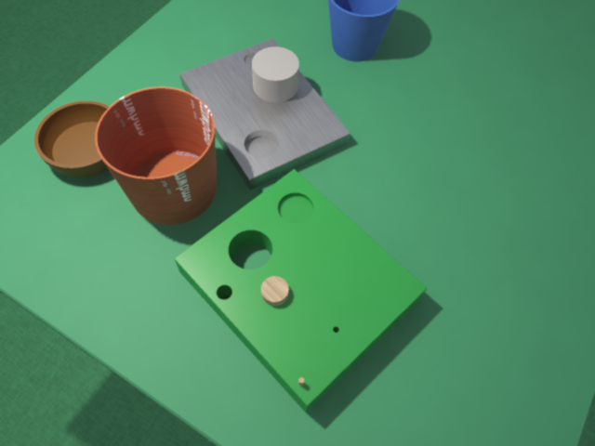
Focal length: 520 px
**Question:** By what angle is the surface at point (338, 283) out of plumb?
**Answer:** 90°

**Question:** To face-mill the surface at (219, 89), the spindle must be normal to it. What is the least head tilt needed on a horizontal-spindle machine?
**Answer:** 90°

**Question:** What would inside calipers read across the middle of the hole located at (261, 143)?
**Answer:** 38 millimetres

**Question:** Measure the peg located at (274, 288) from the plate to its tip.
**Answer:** 10 millimetres

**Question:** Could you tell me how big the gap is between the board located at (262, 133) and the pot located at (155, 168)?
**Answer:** 22 millimetres

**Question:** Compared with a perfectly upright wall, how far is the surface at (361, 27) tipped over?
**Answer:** 9°

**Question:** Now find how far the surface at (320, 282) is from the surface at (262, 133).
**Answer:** 198 millimetres

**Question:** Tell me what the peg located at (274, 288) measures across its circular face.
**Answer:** 24 millimetres

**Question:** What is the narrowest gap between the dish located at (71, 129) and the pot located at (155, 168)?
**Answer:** 16 millimetres

